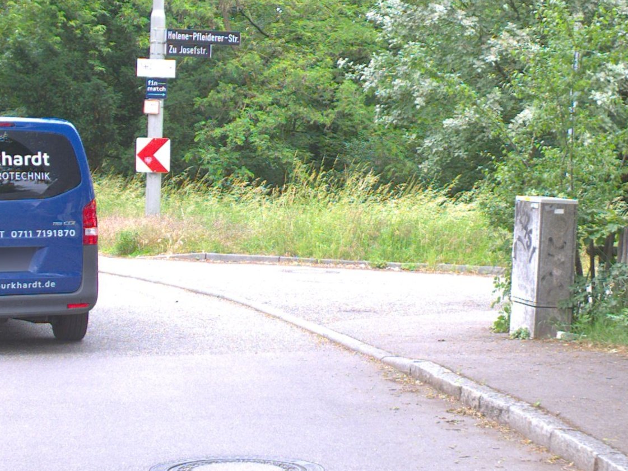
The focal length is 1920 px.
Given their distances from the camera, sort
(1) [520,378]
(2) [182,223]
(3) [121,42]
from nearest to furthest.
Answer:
(1) [520,378]
(2) [182,223]
(3) [121,42]

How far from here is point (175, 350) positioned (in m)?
15.2

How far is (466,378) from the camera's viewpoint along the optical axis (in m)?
12.1

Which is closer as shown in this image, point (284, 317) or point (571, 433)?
point (571, 433)

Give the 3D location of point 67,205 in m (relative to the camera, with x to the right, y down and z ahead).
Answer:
(-1.87, -0.22, 14.55)

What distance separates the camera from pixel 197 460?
9674 mm

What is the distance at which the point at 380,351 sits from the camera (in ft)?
48.3

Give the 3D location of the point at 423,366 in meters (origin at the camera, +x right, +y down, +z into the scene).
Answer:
(0.75, 0.90, 13.26)

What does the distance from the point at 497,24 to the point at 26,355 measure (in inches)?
667

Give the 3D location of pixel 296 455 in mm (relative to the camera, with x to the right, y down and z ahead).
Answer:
(-89, 1113, 9794)

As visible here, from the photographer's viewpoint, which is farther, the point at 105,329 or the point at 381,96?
the point at 381,96

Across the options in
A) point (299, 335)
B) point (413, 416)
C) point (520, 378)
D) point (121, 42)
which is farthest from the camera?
point (121, 42)

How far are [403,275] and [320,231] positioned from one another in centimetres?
350

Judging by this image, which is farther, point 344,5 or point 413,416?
point 344,5

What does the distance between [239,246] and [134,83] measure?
12813 millimetres

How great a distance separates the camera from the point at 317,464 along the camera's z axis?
31.4 feet

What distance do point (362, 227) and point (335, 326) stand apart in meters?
9.80

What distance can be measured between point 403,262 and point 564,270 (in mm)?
10570

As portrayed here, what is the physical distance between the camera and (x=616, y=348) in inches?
549

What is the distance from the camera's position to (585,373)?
40.0ft

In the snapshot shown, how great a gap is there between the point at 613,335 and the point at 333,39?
24640 mm

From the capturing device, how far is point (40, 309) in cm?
1444

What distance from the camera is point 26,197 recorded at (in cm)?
1443
